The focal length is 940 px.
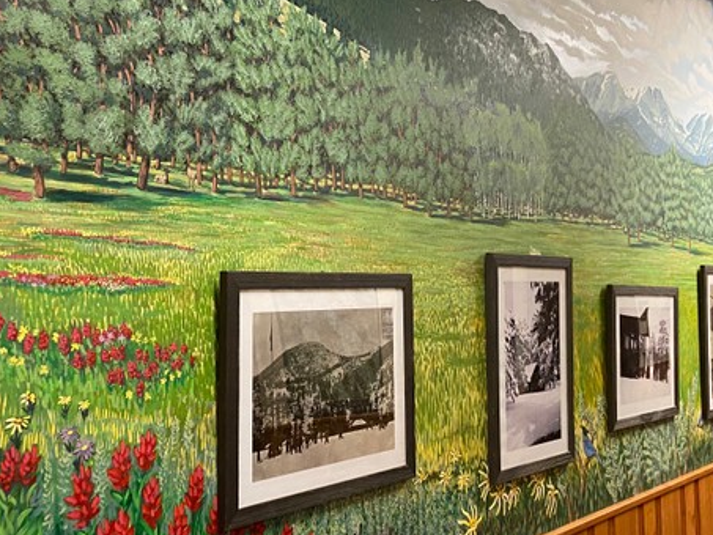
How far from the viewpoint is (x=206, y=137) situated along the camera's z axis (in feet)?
5.57

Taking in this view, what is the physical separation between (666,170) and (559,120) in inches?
33.1

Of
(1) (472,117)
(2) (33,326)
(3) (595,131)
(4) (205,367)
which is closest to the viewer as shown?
(2) (33,326)

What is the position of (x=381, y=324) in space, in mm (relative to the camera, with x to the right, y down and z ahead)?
(54, 125, 2038)

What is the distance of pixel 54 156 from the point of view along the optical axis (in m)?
1.45

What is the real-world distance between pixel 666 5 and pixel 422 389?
6.87ft

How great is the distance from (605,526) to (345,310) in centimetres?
144

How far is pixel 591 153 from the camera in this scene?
9.58ft

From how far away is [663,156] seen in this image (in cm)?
340

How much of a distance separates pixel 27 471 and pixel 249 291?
52cm

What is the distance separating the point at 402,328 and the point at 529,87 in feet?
3.01

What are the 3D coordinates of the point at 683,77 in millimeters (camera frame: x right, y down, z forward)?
(1248, -722, 3629)

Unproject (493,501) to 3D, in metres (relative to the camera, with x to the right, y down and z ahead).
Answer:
(0.35, 0.60, 2.42)

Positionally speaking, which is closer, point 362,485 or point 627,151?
point 362,485

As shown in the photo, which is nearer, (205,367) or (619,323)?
(205,367)

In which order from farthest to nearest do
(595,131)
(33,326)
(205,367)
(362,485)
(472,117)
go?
(595,131) > (472,117) > (362,485) > (205,367) > (33,326)

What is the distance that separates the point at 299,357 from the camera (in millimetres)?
1842

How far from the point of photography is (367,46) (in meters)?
2.07

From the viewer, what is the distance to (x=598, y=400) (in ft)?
9.55

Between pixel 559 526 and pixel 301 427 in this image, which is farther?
pixel 559 526

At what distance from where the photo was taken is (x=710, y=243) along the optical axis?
3769 mm

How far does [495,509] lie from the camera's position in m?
2.42

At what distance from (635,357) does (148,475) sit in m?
1.99
